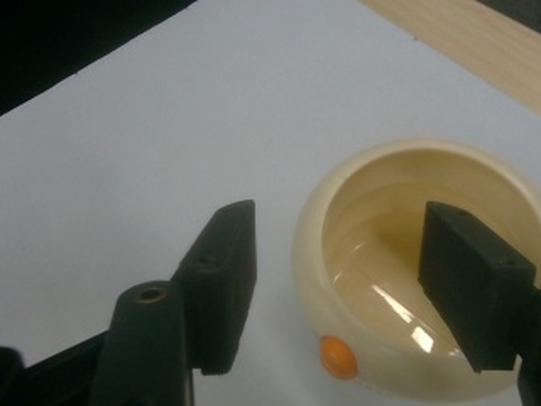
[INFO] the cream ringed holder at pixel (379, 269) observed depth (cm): 22.2
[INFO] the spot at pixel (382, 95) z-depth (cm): 28.4
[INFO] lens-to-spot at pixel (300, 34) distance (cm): 33.5
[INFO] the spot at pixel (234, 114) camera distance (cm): 30.6
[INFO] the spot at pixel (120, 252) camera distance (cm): 26.6
